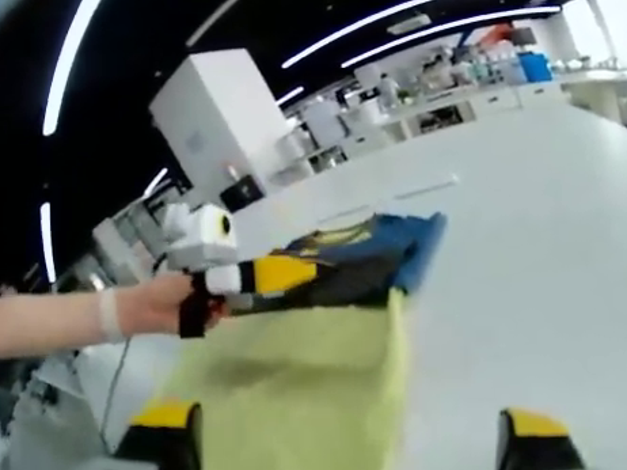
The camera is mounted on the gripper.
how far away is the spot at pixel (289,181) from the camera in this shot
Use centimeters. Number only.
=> 322.9
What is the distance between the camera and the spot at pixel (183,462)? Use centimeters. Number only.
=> 6.0
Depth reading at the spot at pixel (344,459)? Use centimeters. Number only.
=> 13.9
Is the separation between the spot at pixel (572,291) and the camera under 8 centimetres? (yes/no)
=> no
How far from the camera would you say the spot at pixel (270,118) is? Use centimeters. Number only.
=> 334.2
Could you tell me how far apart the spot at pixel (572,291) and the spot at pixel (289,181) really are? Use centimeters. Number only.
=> 318.8
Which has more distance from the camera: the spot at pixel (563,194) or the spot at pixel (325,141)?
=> spot at pixel (325,141)
